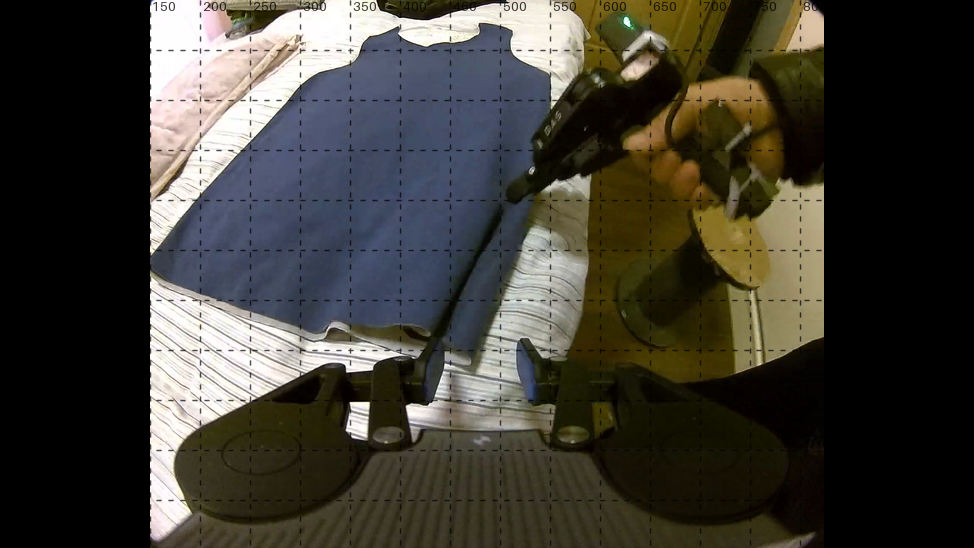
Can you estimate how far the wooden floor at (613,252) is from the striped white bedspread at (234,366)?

~1080 mm

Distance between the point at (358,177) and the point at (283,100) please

~284 mm

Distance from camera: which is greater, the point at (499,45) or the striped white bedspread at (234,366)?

the point at (499,45)

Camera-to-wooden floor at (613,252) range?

~1031 mm

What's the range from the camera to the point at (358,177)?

~276 mm

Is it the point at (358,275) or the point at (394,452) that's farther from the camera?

the point at (358,275)

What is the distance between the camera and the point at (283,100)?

~357 mm

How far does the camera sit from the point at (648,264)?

~990 mm

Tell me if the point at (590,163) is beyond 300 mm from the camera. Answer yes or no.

no

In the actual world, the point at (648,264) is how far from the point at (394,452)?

~1104 mm

